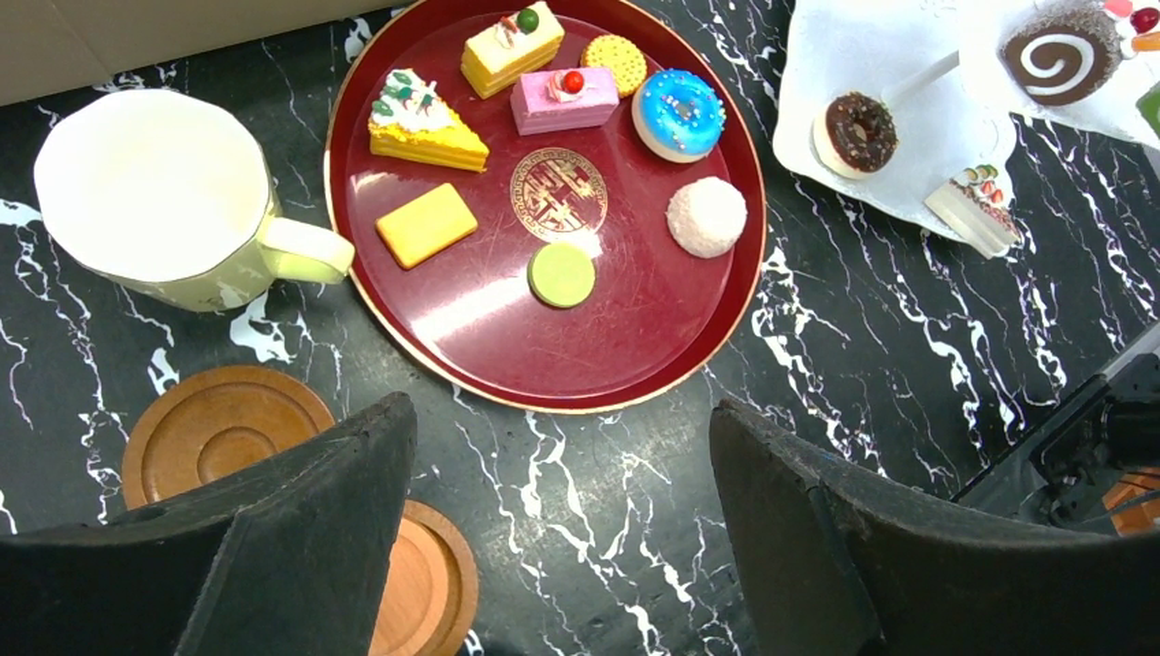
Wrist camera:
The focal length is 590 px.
- Of the pale-yellow mug at <155, 190> and the cake slice at <420, 133>, how many sit further left in the photo than the cake slice at <420, 133>: one or none?
(A) none
(B) one
- (B) one
- Of the two upright gridlines in a rule-of-thirds overlay, which one, left or right, is more distant from the pale-yellow mug at <155, 190>?
(A) left
(B) right
- (B) right
- Once the picture is given a quarter turn to the left, is the cake slice at <420, 133> positioned higher or lower than the blue doughnut at <683, 108>?
(A) lower
(B) higher
- (A) lower
- If a cord tied at the lens exactly reached the blue doughnut at <683, 108>, would it be too short for the pale-yellow mug at <155, 190>?
(A) no
(B) yes
- (A) no
- Would the cake slice at <420, 133> need a longer hook than the pale-yellow mug at <155, 190> to pull it in to the camera?
(A) yes
(B) no
- (A) yes
